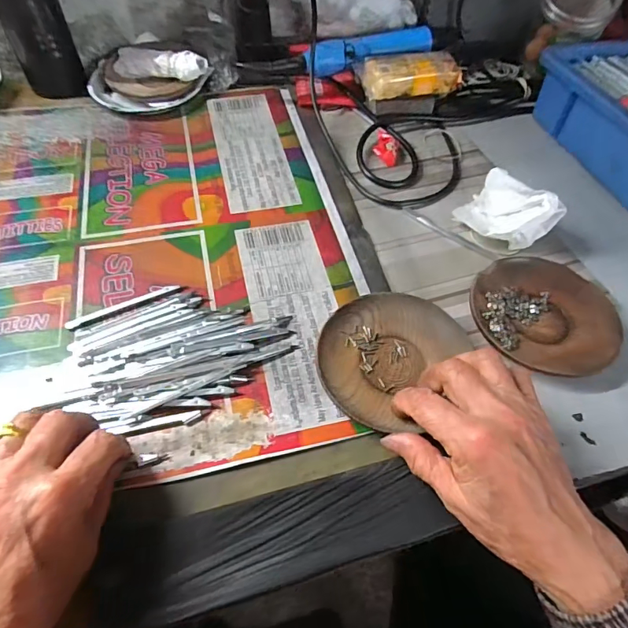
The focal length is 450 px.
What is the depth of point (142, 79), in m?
0.526
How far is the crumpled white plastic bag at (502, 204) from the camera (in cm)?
43.0
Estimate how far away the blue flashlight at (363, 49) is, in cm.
54.5
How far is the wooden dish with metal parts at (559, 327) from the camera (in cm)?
37.3
